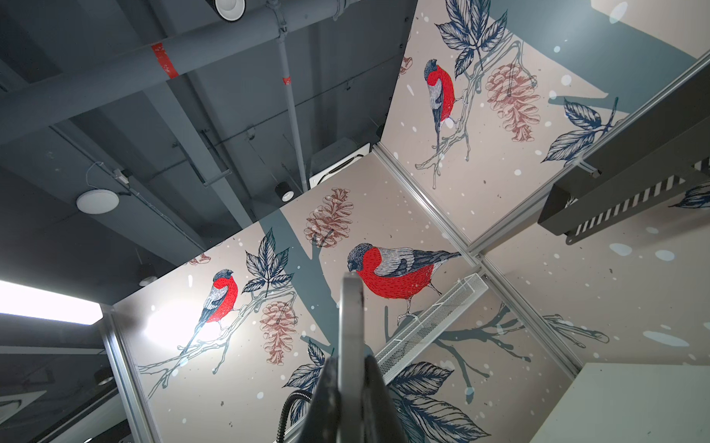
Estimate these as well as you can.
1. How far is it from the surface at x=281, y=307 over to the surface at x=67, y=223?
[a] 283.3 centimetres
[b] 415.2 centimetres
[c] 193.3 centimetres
a
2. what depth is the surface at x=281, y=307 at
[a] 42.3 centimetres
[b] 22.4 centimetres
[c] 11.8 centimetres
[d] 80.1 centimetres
d
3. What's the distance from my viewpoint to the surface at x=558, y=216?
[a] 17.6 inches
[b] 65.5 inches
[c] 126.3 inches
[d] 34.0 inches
a
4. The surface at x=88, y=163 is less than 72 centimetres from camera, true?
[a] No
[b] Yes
a
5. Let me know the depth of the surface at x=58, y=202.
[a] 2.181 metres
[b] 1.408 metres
a
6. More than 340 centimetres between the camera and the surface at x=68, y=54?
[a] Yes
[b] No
b
